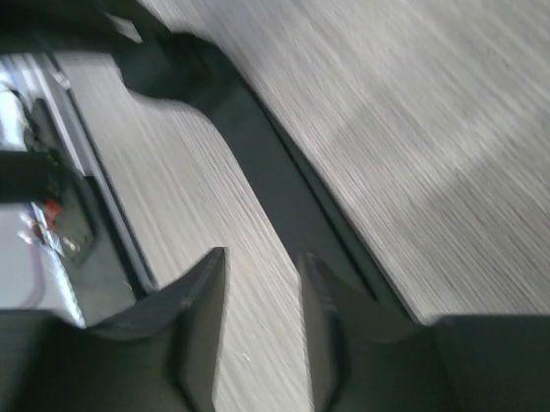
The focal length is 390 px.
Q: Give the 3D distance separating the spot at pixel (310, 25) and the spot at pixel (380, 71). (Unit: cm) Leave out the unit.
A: 5.2
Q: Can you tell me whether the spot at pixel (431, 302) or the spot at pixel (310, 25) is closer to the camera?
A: spot at pixel (431, 302)
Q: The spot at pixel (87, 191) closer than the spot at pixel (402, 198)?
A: no
